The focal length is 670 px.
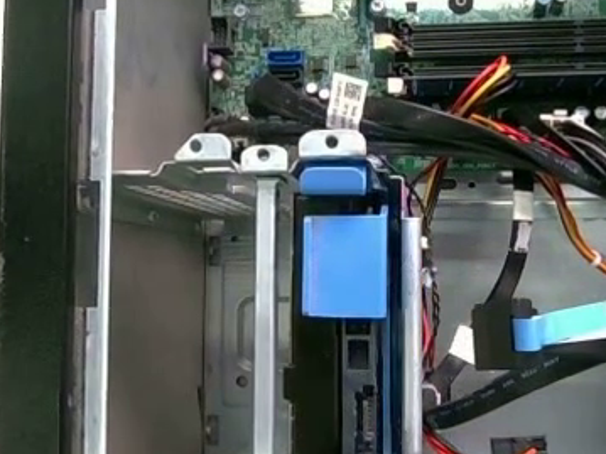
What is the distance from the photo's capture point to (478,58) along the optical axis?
30.2 centimetres

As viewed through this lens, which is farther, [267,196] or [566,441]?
[566,441]

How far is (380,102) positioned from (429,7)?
9.7cm

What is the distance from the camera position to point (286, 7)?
0.322 metres

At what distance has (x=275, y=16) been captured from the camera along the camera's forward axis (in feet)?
1.059

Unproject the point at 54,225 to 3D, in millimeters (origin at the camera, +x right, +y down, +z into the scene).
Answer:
(-60, 0, 165)

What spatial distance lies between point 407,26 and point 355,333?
0.177 metres

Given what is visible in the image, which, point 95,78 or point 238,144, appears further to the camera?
point 238,144

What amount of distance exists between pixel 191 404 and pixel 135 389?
68 mm

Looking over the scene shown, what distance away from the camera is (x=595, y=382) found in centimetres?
30.5

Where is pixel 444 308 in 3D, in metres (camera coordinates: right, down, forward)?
(0.067, 0.038, 0.316)

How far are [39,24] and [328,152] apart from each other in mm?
79

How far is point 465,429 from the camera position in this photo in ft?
1.020

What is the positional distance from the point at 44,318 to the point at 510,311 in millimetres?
109

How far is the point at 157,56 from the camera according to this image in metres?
0.266

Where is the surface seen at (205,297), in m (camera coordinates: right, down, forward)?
(-0.048, 0.035, 0.330)

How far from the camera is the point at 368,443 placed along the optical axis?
17.1cm

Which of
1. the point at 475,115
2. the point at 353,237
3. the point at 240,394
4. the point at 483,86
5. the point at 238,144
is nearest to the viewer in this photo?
the point at 353,237

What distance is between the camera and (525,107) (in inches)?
11.64

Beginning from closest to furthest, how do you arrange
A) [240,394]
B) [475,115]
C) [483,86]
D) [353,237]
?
[353,237]
[483,86]
[475,115]
[240,394]

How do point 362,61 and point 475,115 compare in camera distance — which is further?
point 362,61

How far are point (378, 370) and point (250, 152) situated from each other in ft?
0.215

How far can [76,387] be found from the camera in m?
0.167
